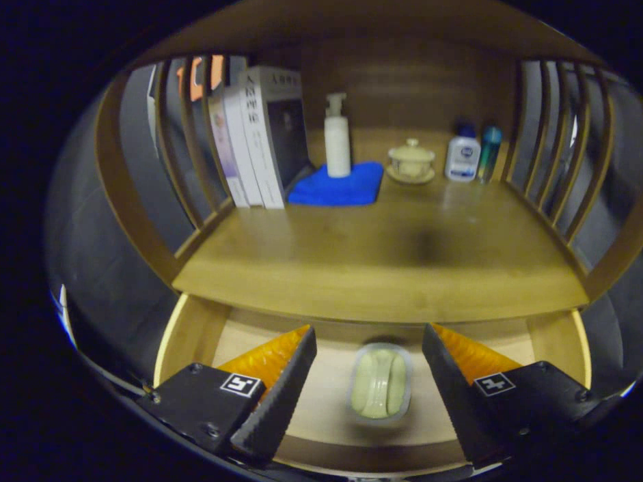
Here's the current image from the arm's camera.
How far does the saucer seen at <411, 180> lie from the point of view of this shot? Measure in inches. 13.4
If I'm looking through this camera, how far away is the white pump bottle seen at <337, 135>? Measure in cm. 34.3
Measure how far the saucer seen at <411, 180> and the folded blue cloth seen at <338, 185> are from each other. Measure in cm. 12.4
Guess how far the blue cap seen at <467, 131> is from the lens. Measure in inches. 10.8
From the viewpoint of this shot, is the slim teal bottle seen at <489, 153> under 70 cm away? Yes.
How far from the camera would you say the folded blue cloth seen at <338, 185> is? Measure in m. 0.354
